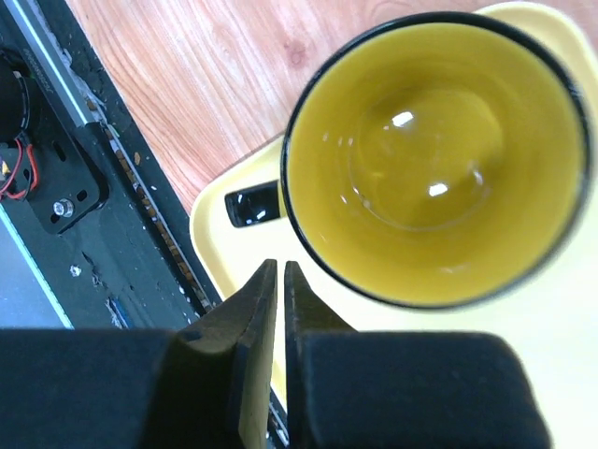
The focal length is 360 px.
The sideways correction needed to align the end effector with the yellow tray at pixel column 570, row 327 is 14.4 cm to the right.
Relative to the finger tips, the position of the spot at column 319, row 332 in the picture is lower.
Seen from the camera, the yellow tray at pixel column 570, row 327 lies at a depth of 18.0 cm.
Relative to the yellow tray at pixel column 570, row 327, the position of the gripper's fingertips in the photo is higher.
